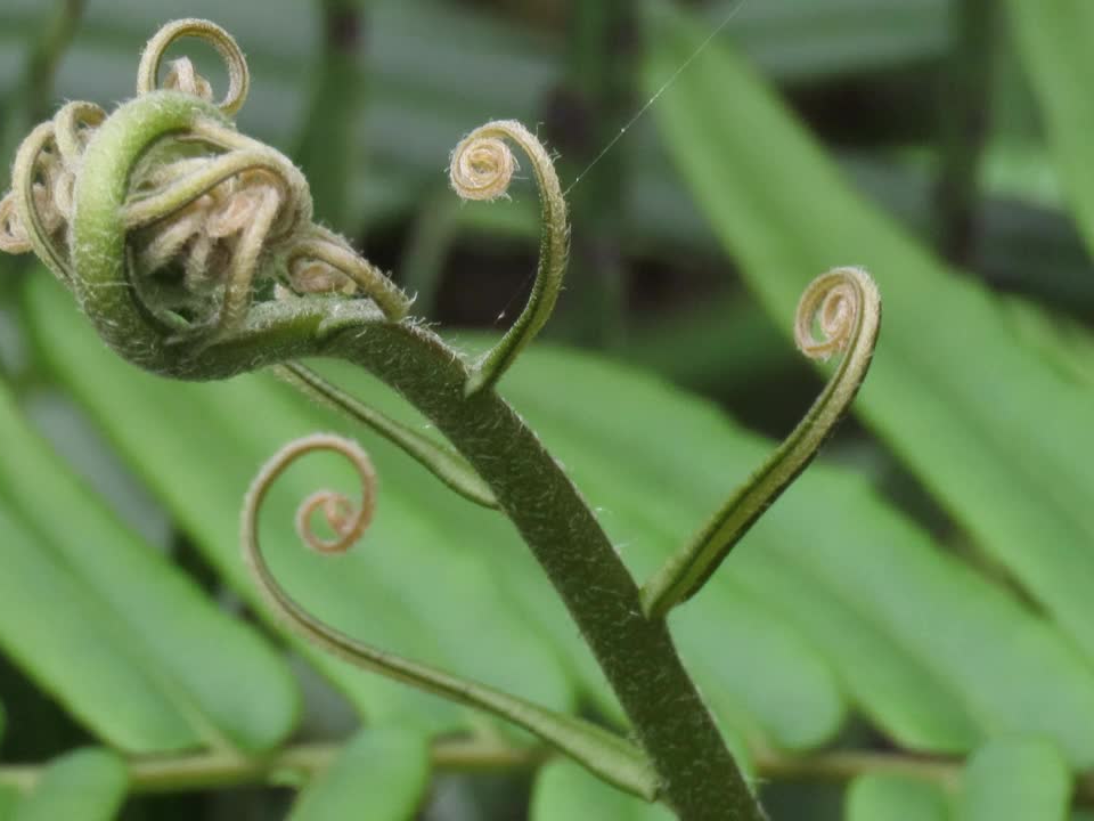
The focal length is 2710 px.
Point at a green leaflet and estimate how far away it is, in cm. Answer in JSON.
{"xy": [347, 587], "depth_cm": 29.9}
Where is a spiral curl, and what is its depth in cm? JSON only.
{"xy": [182, 206], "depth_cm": 18.8}
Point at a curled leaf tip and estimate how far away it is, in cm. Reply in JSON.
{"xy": [383, 661], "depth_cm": 21.9}
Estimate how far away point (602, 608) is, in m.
0.212
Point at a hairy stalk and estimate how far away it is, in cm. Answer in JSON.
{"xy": [212, 313], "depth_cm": 19.0}
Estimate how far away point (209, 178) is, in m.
0.185
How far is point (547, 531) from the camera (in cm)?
20.7
